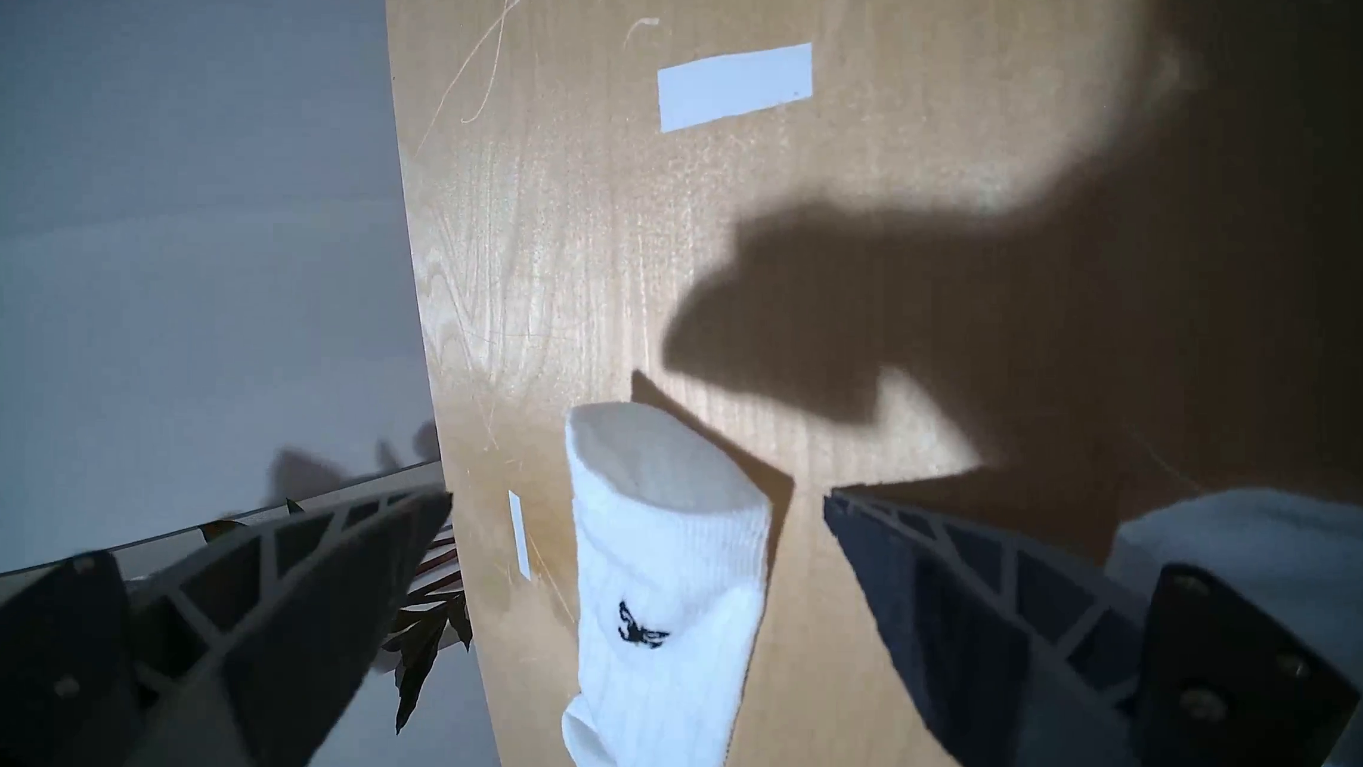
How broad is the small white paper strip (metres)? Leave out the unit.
0.013

